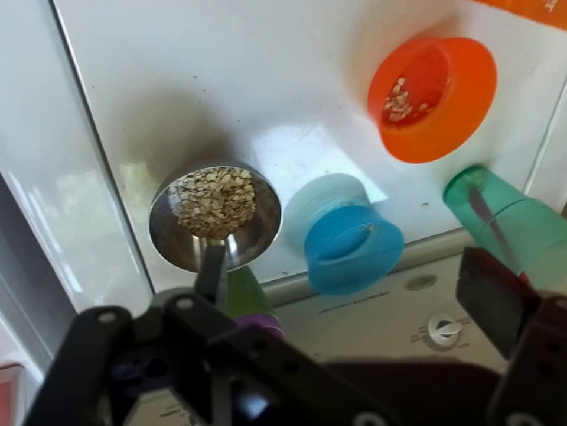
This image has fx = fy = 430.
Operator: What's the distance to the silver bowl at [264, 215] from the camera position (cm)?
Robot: Depth: 41.7 cm.
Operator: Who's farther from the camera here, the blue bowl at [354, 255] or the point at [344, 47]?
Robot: The blue bowl at [354, 255], I'd say.
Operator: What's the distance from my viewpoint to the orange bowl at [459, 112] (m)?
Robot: It's 0.432 m away.
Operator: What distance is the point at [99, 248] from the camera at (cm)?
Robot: It's roughly 43.4 cm from the lens.
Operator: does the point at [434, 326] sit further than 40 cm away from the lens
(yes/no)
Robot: Yes
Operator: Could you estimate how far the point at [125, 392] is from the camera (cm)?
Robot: 10.9 cm.
